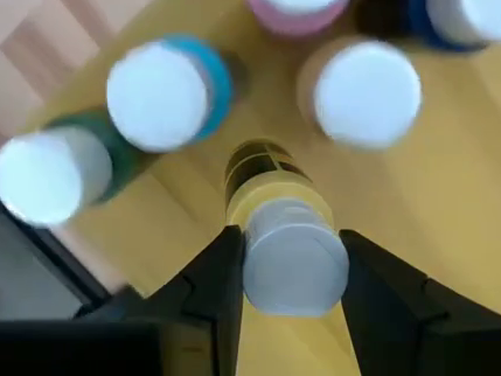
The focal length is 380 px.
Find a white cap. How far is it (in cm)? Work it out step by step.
Location: (53, 164)
Opposite edges: (42, 130), (63, 220)
Size in the image = sqrt((63 - 42)^2 + (220 - 130)^2) = 92 px
True size ≈ 2.7 cm
Distance from the camera = focal length * true size / size in the image = 380 * 2.7 / 92 = 11.2 cm
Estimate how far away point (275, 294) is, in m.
0.09
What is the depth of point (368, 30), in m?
0.18
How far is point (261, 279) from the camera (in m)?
0.09
